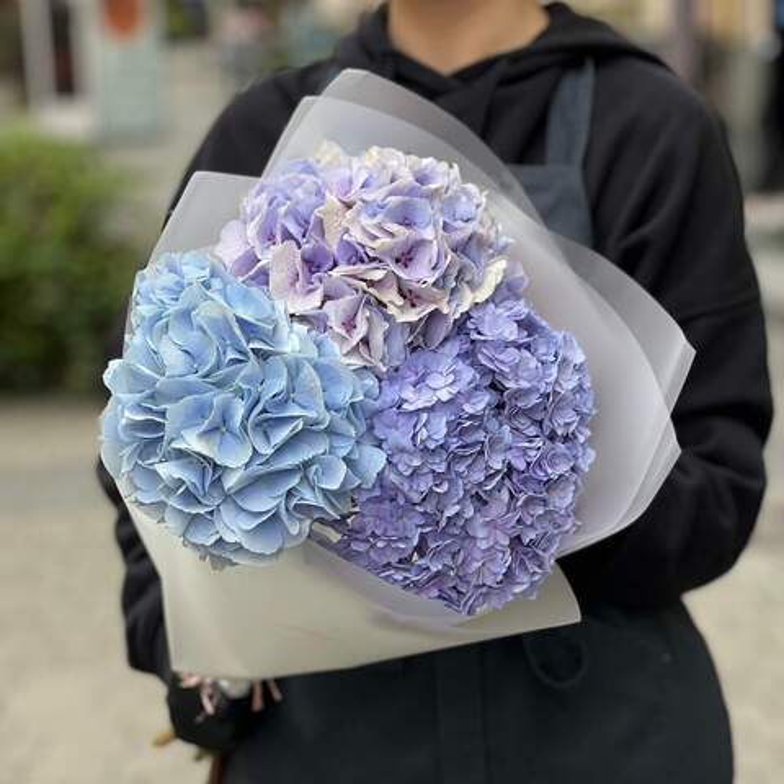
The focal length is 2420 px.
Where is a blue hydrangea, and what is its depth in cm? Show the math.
Location: (477, 459)
Edges: (425, 596), (533, 312)
Size in pixels = sqrt((533 - 425)^2 + (596 - 312)^2) = 304 px
Real size: about 22.0 cm
Depth = focal length * real size / size in pixels = 2420 * 22.0 / 304 = 175.1 cm
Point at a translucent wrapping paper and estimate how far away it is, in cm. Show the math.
Location: (561, 291)
Edges: (296, 673), (531, 208)
Size in pixels = sqrt((531 - 296)^2 + (673 - 208)^2) = 521 px
Real size: about 40.3 cm
Depth = focal length * real size / size in pixels = 2420 * 40.3 / 521 = 187.2 cm
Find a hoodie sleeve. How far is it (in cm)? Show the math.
Location: (719, 319)
Edges: (660, 69), (699, 583)
Size in pixels = sqrt((699 - 660)^2 + (583 - 69)^2) = 515 px
Real size: about 42.8 cm
Depth = focal length * real size / size in pixels = 2420 * 42.8 / 515 = 201.1 cm
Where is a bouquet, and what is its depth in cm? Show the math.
Location: (376, 400)
Edges: (200, 670), (513, 185)
Size in pixels = sqrt((513 - 200)^2 + (670 - 185)^2) = 577 px
Real size: about 41.9 cm
Depth = focal length * real size / size in pixels = 2420 * 41.9 / 577 = 175.7 cm
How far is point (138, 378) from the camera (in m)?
1.70
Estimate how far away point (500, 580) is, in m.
1.77
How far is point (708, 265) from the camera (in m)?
2.01
